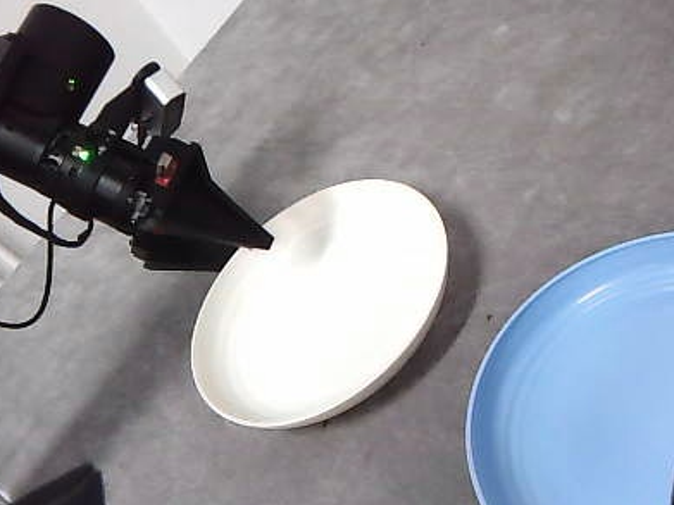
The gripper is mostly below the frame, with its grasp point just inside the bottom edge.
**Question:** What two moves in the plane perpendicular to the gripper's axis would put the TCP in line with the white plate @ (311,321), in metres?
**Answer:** 0.053 m left; 0.132 m down

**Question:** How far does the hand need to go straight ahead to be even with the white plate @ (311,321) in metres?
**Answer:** 0.383 m

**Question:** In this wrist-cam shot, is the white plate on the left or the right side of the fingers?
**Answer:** left

